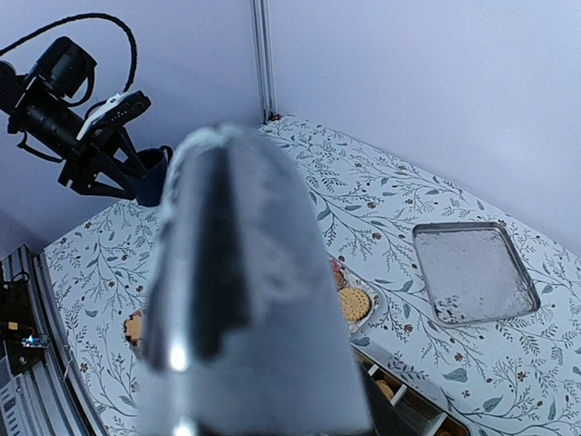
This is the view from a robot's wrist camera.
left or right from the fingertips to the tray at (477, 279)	Right
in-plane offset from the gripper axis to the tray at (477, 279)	27.5 cm to the right, 16.7 cm down
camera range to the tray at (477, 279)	39.6 cm
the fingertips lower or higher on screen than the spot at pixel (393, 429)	Higher
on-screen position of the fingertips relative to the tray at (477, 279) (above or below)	Below
